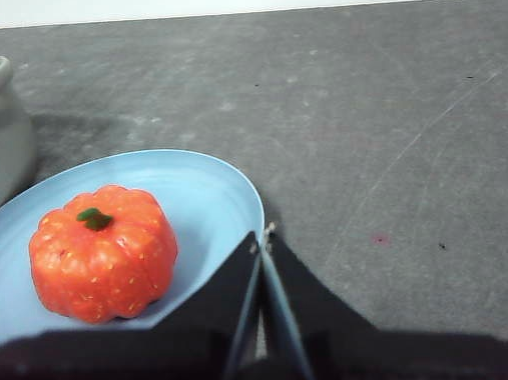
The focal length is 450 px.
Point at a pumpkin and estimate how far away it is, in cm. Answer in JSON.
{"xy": [103, 252], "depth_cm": 23.5}
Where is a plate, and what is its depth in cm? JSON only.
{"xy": [203, 187], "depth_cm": 34.7}
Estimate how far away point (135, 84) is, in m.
0.552
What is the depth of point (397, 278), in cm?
26.5
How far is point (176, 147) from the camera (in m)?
0.419
